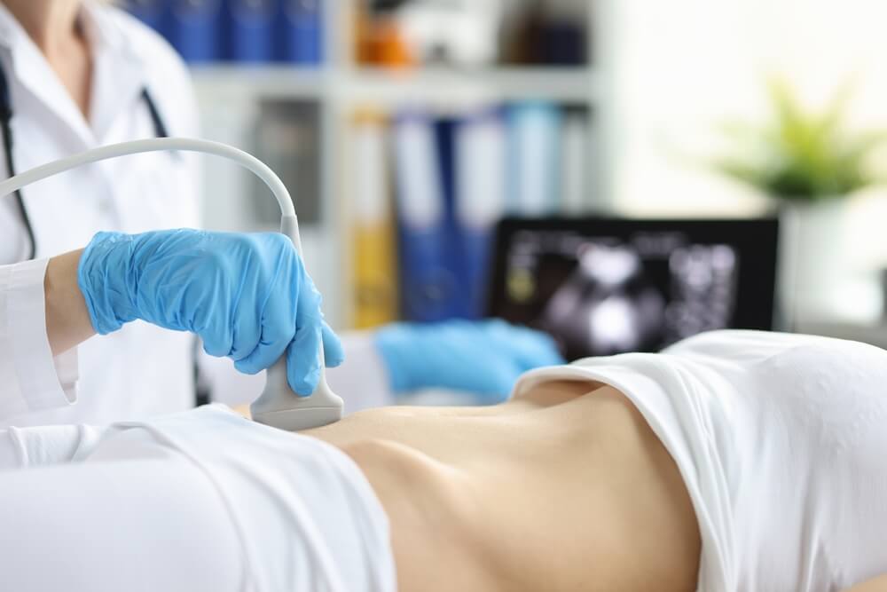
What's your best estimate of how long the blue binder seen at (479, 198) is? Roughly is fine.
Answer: Approx. 0.3 meters
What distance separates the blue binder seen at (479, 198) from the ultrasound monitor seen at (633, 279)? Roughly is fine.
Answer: Approx. 0.4 meters
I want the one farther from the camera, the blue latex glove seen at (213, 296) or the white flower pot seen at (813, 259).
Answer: The white flower pot
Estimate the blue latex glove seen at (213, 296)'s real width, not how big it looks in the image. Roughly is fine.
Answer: Approx. 0.1 meters
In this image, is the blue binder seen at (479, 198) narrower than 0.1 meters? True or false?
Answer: True
